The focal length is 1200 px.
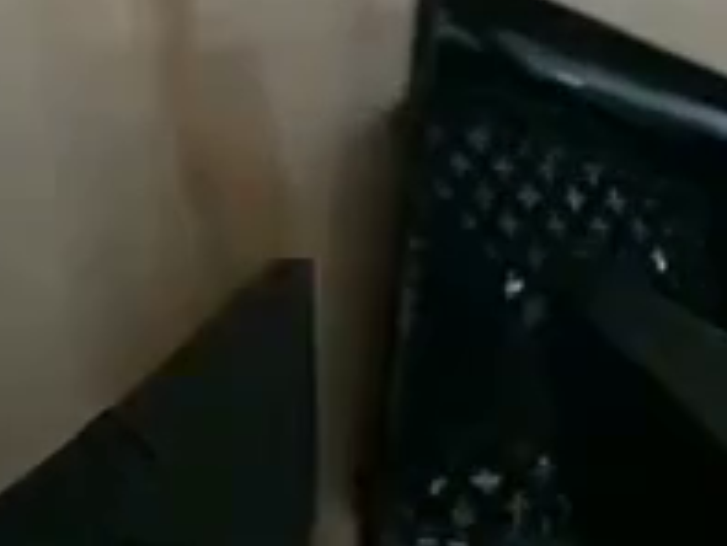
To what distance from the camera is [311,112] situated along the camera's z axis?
0.124m

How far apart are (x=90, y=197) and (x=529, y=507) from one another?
0.049 meters

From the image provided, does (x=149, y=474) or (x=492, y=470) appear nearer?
(x=149, y=474)

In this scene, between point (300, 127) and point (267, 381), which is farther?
point (300, 127)

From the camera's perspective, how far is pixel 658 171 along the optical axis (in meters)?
0.130

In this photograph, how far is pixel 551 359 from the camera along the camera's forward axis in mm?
119

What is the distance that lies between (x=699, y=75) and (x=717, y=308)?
26mm

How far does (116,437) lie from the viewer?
7.3cm

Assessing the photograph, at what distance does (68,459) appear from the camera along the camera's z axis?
0.070 m

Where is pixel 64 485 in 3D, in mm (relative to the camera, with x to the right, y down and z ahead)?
(-16, 11, 67)

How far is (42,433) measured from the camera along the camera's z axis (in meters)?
0.104

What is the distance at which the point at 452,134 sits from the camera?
0.378 ft

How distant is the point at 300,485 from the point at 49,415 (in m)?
0.026

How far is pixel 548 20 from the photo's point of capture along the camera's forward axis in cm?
11.7

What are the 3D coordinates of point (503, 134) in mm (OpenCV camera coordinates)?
(14, -14, 119)

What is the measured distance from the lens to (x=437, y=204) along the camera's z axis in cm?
11.3

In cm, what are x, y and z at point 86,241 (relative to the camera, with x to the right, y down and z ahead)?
(-2.5, -0.3, 10.8)

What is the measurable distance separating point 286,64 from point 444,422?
1.58 inches

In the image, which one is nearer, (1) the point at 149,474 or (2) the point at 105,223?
(1) the point at 149,474

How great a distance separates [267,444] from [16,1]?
2.12 inches
